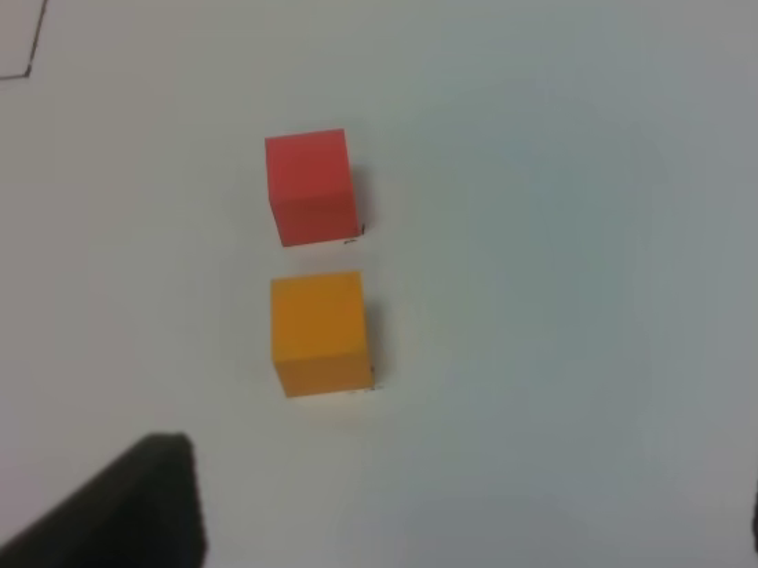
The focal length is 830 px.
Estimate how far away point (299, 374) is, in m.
0.360
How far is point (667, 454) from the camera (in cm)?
36.0
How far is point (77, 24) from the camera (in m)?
0.524
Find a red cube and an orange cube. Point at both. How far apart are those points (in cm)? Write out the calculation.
Red cube: at (308, 166), depth ≈ 40.3 cm
Orange cube: at (320, 331), depth ≈ 35.4 cm
Difference in the image plane ≈ 7.7 cm
Depth difference = 40.3 - 35.4 = 4.9 cm
Total distance = √(difference in the image plane² + depth difference²) = √(7.7² + 4.9²) = 9.1 cm
